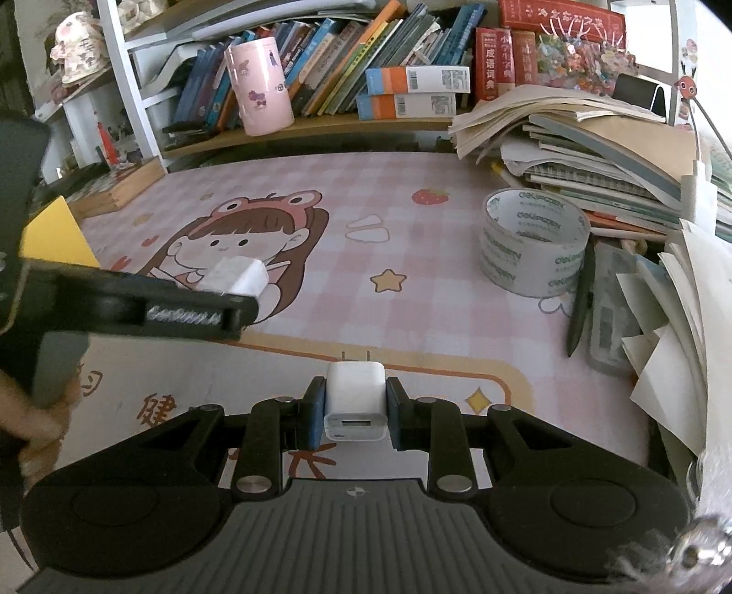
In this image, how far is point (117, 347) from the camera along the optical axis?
0.786 ft

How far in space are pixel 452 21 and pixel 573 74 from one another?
208 mm

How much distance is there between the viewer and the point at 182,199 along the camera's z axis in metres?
0.46

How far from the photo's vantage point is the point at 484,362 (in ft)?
0.61

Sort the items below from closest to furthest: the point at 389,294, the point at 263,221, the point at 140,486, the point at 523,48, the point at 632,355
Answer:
the point at 140,486, the point at 632,355, the point at 389,294, the point at 263,221, the point at 523,48

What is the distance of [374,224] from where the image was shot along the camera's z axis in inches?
12.20

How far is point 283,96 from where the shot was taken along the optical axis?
18.65 inches

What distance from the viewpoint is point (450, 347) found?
0.646 ft

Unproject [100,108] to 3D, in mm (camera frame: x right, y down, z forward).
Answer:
(-801, -619, 724)

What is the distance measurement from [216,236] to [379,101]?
30.6 cm

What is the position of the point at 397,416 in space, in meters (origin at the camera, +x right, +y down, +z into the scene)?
(0.013, 0.033, 0.095)

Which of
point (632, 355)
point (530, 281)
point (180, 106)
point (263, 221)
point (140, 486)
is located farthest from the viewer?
point (180, 106)

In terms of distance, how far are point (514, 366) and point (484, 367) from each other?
18mm

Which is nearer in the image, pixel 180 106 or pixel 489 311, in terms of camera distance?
pixel 489 311

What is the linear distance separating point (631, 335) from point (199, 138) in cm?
73.9

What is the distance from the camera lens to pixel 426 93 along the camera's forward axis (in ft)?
1.36

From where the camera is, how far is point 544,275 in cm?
20.1

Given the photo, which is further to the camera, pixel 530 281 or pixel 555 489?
pixel 530 281

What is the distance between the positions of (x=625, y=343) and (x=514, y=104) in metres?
0.23

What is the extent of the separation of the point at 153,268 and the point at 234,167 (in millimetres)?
275

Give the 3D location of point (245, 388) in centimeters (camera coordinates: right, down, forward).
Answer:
(-6.6, 5.2, 19.7)

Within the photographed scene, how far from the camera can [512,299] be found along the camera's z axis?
21.7cm

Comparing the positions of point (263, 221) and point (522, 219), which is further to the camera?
point (263, 221)
